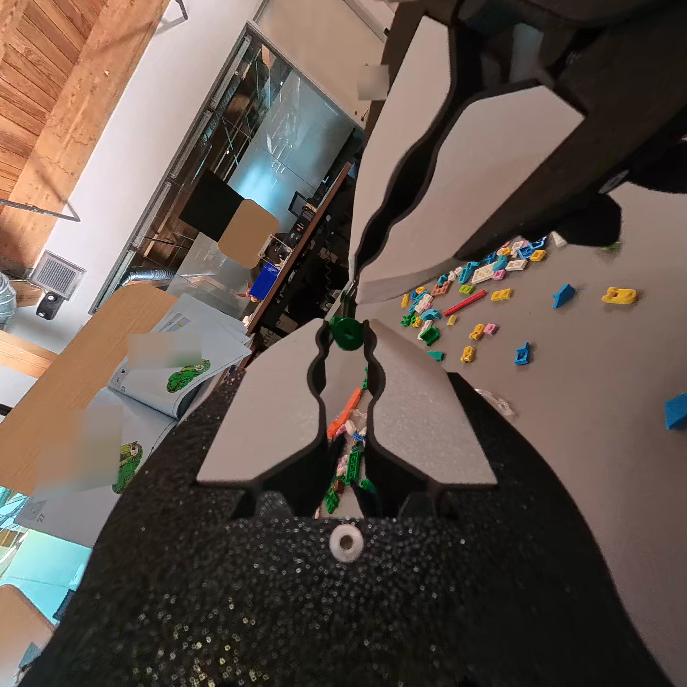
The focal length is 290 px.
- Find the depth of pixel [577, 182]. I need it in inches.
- About 2.6in.
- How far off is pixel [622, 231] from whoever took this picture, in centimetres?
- Roughly 18.6cm from the viewpoint.
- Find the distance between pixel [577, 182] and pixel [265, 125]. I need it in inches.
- ~172.6in
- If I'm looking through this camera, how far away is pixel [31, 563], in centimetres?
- Around 382.1cm.
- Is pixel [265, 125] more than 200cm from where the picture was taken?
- yep
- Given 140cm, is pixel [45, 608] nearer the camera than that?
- nope
